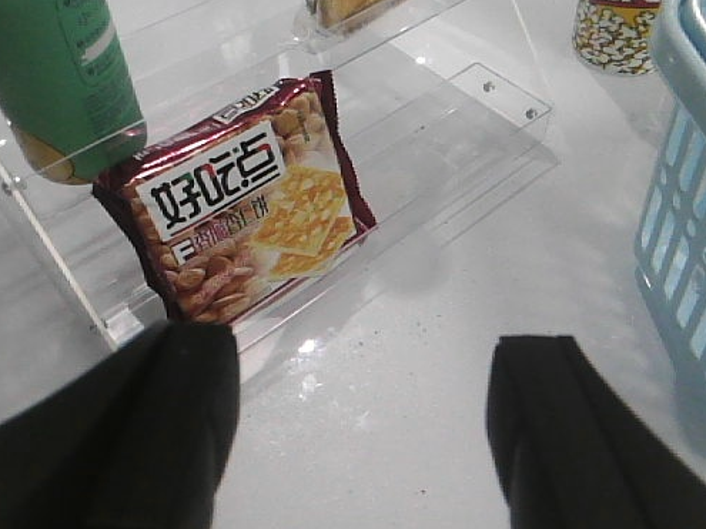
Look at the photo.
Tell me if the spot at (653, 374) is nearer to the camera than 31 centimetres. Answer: no
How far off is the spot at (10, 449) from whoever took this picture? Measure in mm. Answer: That's 81 millimetres.
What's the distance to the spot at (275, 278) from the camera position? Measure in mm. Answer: The camera is 420 millimetres from the spot at (275, 278).
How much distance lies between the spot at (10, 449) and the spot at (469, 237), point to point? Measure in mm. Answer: About 415 millimetres apart.
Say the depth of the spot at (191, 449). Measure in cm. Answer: 8.6 centimetres or so.
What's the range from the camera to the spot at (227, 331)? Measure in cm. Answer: Looks like 11.4 centimetres.
